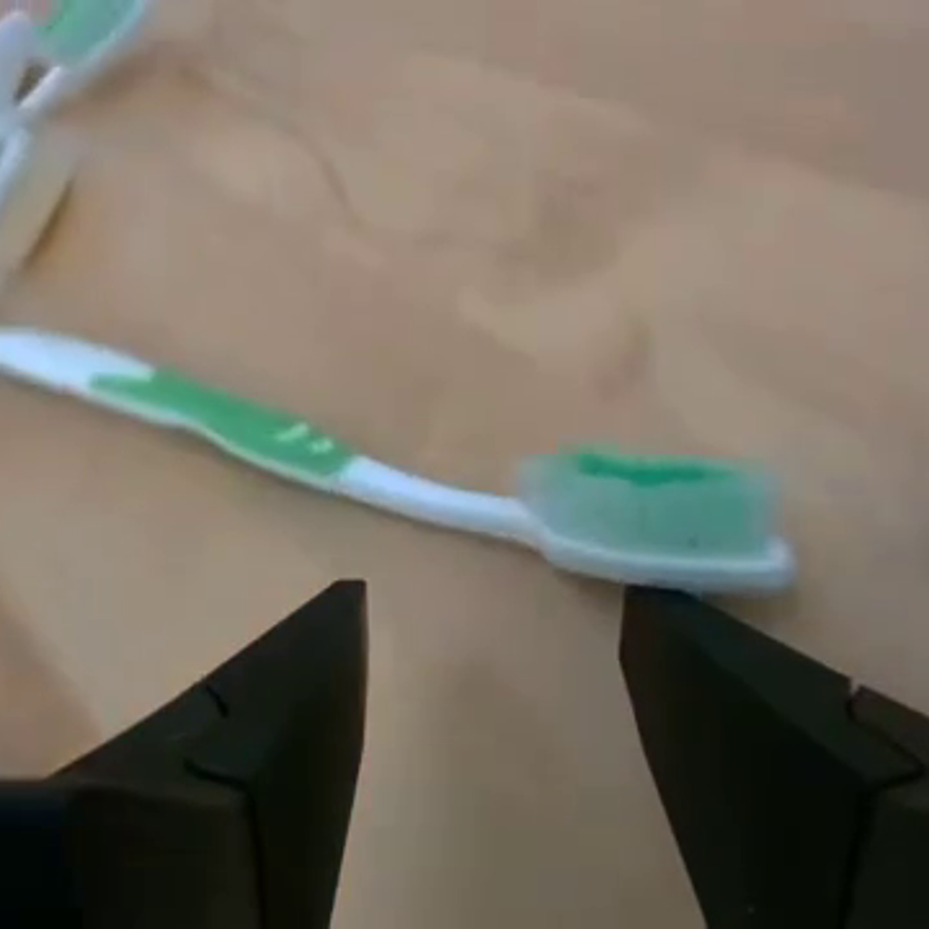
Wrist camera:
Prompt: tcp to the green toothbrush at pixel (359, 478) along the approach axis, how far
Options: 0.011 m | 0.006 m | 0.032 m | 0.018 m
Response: 0.032 m

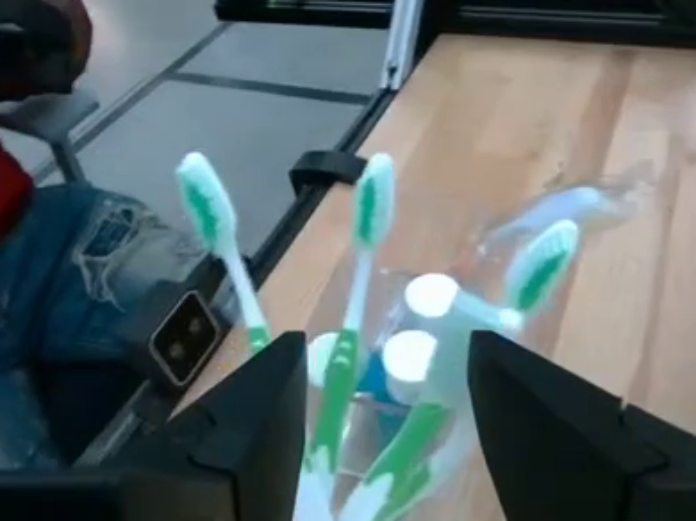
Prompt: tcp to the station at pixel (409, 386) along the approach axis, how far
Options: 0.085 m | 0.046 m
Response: 0.085 m

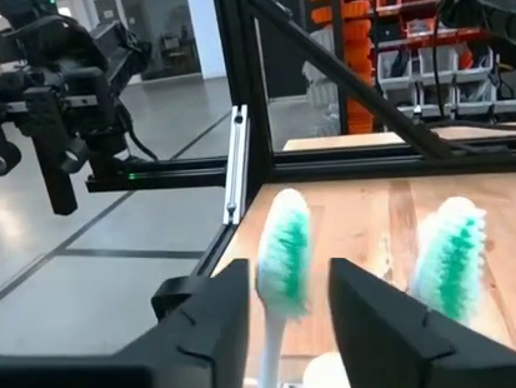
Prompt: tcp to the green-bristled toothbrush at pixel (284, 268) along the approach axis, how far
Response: 0.008 m.

